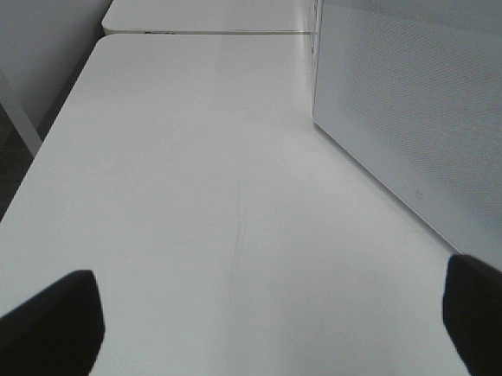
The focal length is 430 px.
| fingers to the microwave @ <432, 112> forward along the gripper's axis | 10.4 in. |
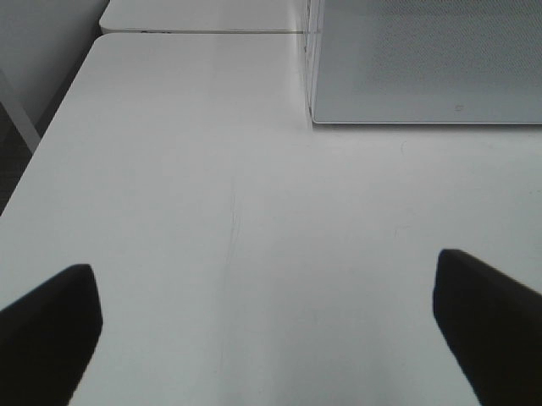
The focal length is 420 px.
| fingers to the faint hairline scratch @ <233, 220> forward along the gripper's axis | 12.1 in. |
